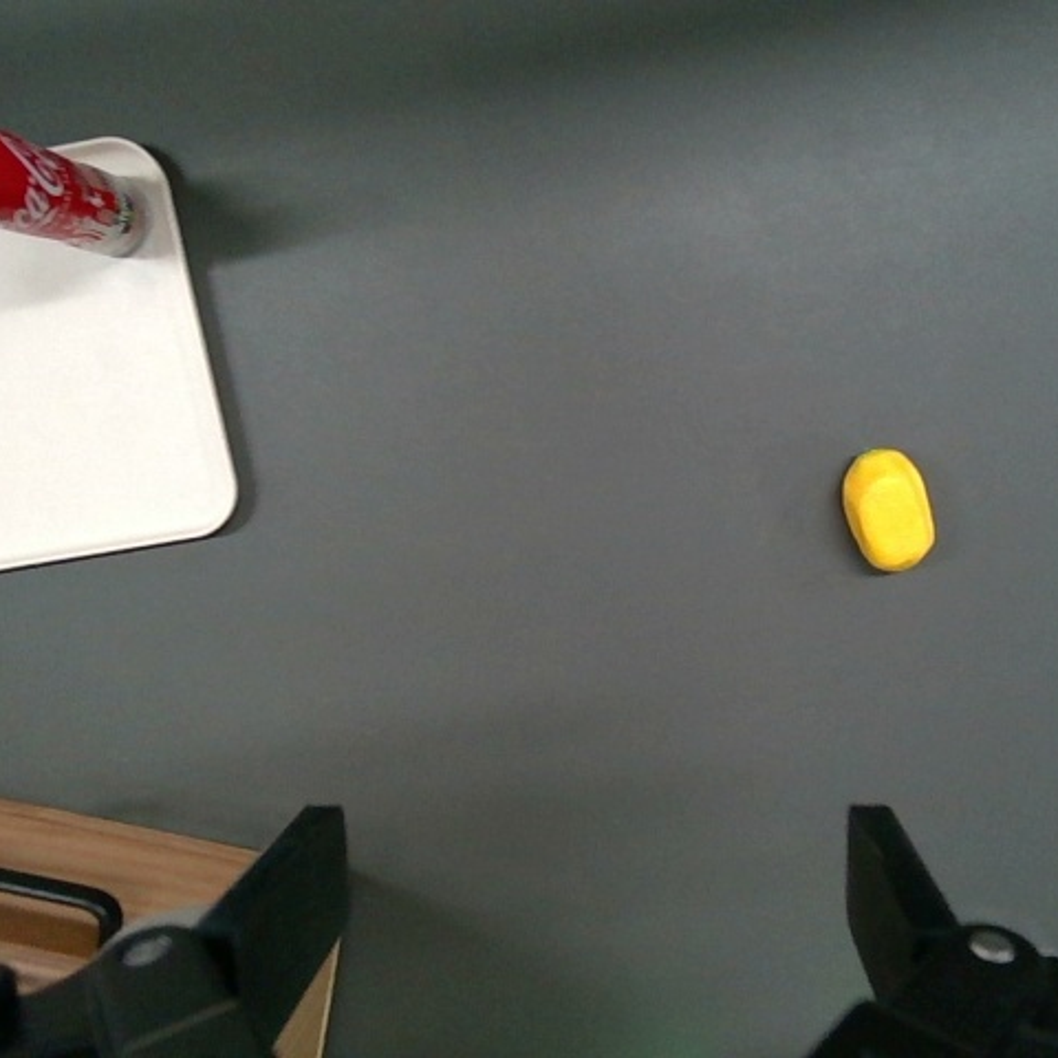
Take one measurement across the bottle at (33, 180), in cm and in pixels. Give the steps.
Physical span ≈ 4.8 cm
Endpoints: (20, 232), (42, 149)
Span in the image = √((42 − 20)² + (232 − 149)²) = 86 px
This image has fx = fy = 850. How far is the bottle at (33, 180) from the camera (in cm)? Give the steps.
Distance = focal length × physical span ÷ span in the image = 850 × 4.8 ÷ 86 = 47.4 cm
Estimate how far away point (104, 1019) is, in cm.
8.5
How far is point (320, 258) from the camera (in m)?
0.567
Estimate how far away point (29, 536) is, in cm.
60.0
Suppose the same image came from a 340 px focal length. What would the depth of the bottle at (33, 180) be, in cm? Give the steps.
Distance = focal length × physical span ÷ span in the image = 340 × 4.8 ÷ 86 = 19.0 cm
